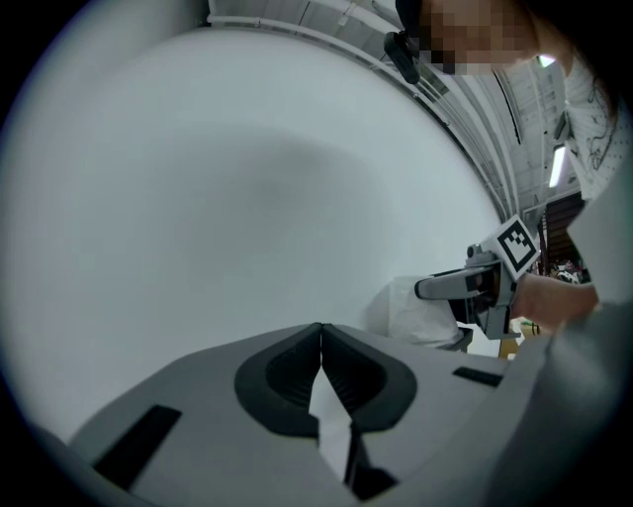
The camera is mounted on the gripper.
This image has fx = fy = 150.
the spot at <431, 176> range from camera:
13.3 inches
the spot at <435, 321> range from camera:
6.1 inches
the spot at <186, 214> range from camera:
5.0 inches
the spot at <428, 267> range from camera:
10.4 inches
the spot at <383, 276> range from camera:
8.4 inches
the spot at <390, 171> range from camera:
10.7 inches
